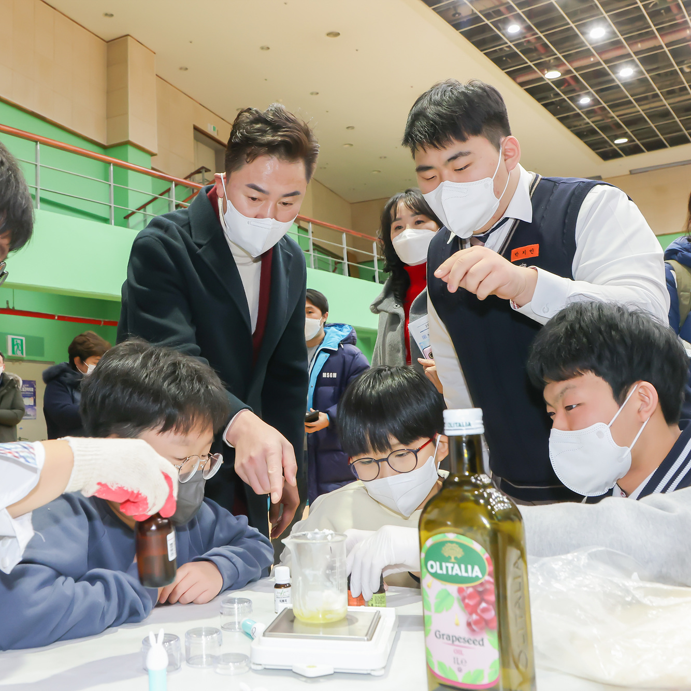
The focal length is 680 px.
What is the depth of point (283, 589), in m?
1.219
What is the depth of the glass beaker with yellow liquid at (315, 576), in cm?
97.2
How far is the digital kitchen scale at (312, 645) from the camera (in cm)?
88.4
